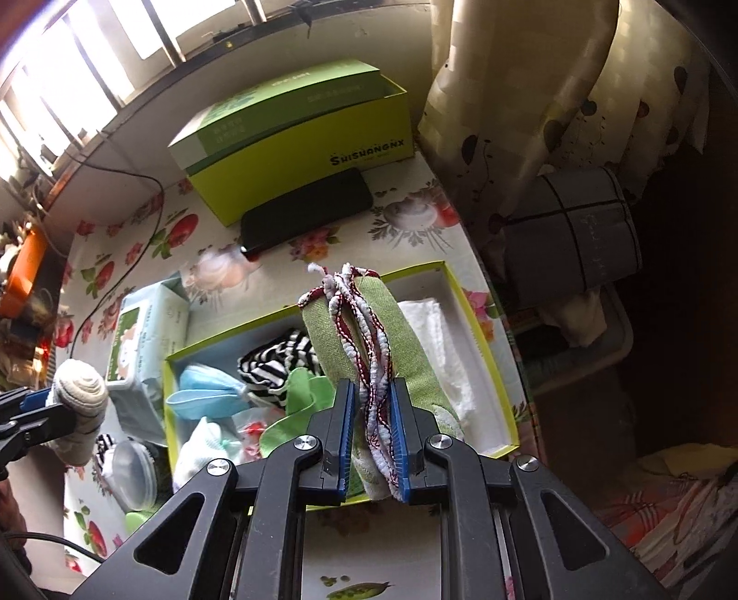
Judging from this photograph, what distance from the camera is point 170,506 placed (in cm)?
4.5

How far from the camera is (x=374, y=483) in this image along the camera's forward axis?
0.110 metres

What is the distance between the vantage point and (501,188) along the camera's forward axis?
33.3 cm

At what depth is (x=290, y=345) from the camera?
220 mm

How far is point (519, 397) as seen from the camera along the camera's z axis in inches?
7.48

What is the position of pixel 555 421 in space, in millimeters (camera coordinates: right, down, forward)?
(427, 246, 511)

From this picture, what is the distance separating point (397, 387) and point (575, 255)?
0.484 metres

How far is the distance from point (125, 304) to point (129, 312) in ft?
0.097

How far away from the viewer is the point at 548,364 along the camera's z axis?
47.8 centimetres

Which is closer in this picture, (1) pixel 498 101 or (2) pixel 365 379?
(2) pixel 365 379

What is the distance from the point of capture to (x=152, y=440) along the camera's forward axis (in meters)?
0.204

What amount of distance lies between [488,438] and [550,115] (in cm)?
34.3

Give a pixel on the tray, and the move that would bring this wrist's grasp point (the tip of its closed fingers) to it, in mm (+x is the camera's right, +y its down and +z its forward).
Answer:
(489, 369), offset (84, 3, 54)

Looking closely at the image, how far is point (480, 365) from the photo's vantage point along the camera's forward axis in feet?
0.628

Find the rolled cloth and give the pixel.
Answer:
(79, 402)

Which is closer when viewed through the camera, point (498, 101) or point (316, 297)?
point (316, 297)

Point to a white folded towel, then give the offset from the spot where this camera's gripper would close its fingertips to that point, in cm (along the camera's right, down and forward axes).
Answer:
(438, 342), offset (4.9, -1.6, 6.9)

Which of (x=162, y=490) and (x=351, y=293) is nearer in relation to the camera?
(x=351, y=293)

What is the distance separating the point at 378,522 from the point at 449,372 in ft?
0.426

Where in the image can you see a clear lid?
[132, 471]

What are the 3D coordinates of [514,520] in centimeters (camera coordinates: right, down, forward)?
(3.9, 5.5, 5.3)
